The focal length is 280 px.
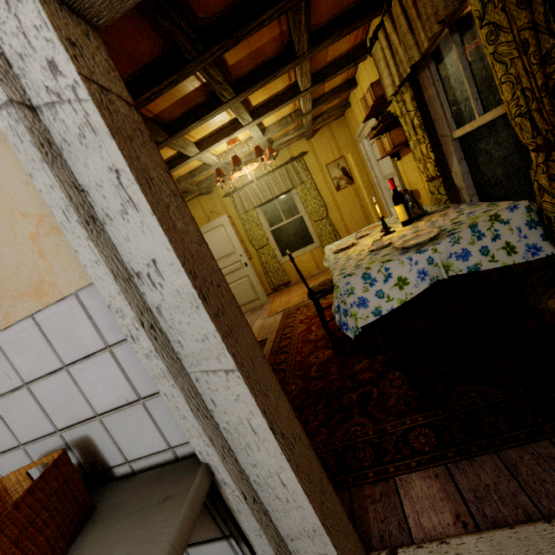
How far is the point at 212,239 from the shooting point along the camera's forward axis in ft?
19.5

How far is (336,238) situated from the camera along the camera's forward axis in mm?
6324

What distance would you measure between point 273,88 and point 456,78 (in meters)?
2.04

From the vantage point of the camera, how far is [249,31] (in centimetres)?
210

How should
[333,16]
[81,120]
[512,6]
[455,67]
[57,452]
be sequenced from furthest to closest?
[333,16] > [455,67] > [512,6] > [57,452] > [81,120]

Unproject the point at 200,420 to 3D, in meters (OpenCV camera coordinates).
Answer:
(-0.21, 0.40, 0.77)

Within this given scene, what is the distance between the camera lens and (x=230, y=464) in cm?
81

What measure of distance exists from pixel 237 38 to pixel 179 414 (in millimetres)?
2582

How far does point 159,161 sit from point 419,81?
2739mm

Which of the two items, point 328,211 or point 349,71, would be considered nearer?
point 349,71

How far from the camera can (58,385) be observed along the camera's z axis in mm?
870

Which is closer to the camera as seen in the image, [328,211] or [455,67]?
[455,67]

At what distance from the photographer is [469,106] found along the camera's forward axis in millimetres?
2166

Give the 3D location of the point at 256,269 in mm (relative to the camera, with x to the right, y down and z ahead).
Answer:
(-525, -204, 6863)

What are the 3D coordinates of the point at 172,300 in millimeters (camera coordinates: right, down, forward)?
(-283, 62, 744)

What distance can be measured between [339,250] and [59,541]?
108 inches

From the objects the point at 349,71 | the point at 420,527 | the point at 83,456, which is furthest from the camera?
the point at 349,71

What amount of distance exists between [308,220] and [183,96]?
407cm

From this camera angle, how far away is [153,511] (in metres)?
0.70

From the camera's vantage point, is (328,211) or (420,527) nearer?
(420,527)

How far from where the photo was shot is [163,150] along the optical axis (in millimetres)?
3609

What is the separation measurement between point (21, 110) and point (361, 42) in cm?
394

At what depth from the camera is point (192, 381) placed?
79 cm
